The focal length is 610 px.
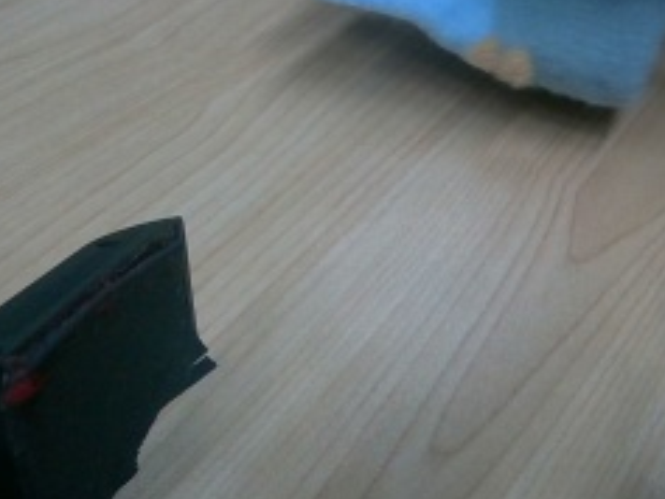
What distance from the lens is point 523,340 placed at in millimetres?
133

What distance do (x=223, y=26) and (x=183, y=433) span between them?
16.6 centimetres

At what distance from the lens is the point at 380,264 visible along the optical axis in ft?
0.506

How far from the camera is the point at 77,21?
0.265 meters

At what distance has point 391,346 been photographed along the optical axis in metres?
0.139

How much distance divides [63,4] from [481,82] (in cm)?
18.9

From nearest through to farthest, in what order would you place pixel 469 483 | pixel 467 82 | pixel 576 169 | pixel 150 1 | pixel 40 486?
pixel 40 486 → pixel 469 483 → pixel 576 169 → pixel 467 82 → pixel 150 1

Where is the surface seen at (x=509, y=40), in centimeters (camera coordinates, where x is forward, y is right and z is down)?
(16.3, 4.9, -5.9)

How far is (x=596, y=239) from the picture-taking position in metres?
0.146

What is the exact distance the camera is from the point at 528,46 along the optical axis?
16.1 cm

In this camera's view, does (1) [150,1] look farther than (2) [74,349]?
Yes

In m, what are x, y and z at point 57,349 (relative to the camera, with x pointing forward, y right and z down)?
(0.067, -0.027, 0.010)

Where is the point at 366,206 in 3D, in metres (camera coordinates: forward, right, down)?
(0.168, 0.010, -0.012)

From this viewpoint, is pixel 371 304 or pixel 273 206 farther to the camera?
pixel 273 206

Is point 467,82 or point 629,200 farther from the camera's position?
point 467,82

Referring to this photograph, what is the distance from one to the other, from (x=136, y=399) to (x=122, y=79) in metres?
0.177

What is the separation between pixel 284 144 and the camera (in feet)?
0.626

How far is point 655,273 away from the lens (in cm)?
13.7

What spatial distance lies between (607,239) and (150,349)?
0.113 metres

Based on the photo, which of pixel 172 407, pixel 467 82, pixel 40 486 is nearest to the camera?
pixel 40 486

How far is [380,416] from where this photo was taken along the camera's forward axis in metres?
0.129

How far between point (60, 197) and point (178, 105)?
48 mm

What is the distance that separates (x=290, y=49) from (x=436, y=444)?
0.157m
